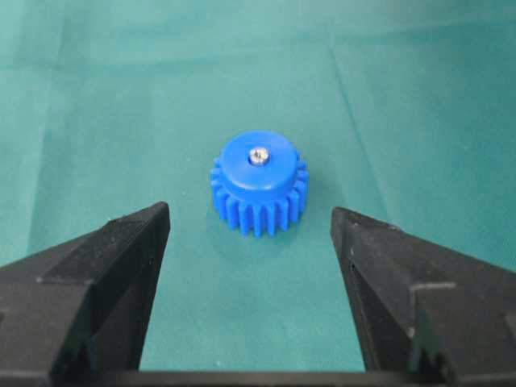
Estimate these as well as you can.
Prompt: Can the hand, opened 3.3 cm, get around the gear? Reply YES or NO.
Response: NO

